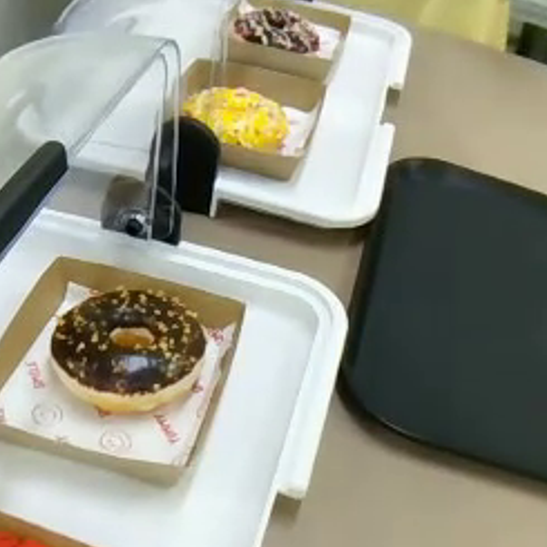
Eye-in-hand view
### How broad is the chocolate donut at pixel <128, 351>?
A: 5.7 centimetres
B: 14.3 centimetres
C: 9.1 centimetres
C: 9.1 centimetres

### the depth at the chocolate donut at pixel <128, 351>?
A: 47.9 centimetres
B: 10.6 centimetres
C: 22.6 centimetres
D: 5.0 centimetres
A: 47.9 centimetres

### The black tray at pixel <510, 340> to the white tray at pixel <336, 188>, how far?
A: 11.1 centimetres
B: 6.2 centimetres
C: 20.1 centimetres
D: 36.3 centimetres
C: 20.1 centimetres

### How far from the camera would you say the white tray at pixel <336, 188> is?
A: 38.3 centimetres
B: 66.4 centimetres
B: 66.4 centimetres

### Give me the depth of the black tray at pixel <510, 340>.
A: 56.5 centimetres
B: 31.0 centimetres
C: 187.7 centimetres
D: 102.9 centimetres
A: 56.5 centimetres

